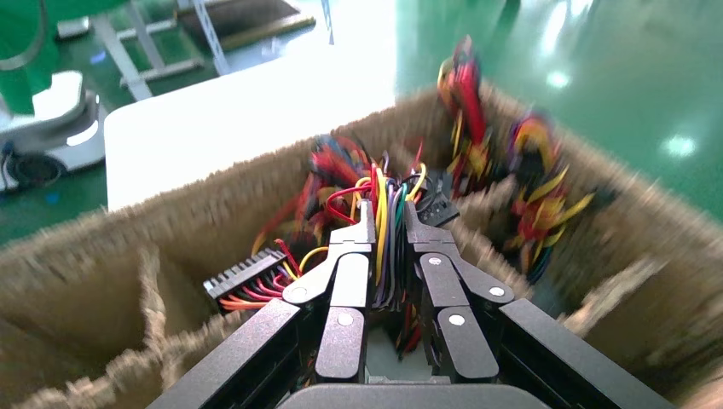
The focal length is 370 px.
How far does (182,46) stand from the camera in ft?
8.709

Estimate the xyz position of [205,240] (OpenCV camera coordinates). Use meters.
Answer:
(-0.116, 0.024, 0.270)

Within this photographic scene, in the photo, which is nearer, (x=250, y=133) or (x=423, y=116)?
(x=423, y=116)

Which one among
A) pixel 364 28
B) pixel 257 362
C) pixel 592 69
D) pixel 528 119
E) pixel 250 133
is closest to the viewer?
pixel 257 362

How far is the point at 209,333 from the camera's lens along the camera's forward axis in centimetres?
20.1

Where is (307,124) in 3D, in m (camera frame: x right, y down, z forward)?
(-0.112, -0.165, 0.733)

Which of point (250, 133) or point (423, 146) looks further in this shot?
point (250, 133)

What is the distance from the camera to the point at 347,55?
3.021ft

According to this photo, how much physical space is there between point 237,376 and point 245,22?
1.928m

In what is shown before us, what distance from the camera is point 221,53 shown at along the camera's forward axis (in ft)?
4.830

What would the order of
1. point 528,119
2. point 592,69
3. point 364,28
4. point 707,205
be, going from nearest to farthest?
1. point 528,119
2. point 707,205
3. point 592,69
4. point 364,28

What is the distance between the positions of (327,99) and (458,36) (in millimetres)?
1857

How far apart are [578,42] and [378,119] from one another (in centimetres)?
241.1

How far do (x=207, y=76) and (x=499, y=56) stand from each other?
178.1cm

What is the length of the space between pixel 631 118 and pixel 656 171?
0.348m

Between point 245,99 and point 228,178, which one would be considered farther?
point 245,99

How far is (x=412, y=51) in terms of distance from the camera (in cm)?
221.6

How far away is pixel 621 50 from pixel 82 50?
142.77 inches

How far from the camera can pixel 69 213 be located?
161.6 cm

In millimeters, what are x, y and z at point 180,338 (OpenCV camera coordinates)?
(-101, 71, 202)

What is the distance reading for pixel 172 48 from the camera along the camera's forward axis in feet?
8.677

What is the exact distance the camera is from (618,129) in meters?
1.638

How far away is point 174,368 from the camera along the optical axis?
0.628 feet
